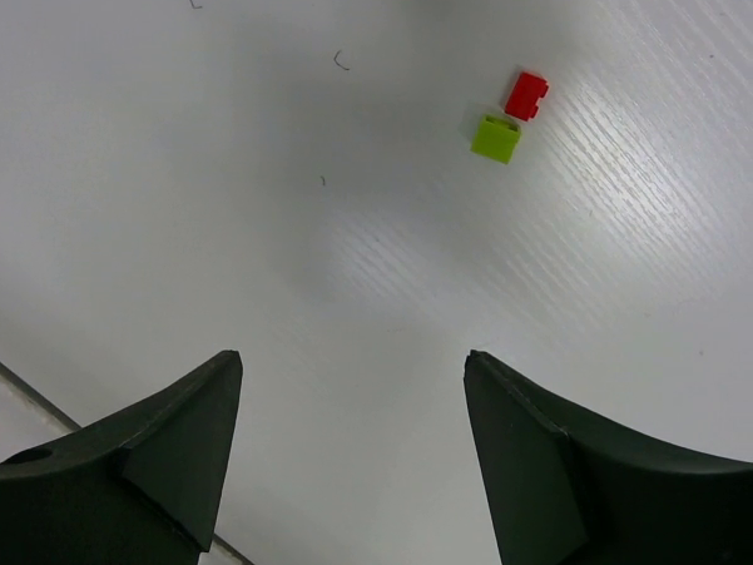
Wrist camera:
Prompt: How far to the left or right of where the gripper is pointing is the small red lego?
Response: 0.068 m right

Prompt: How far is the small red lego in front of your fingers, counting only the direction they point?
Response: 0.096 m

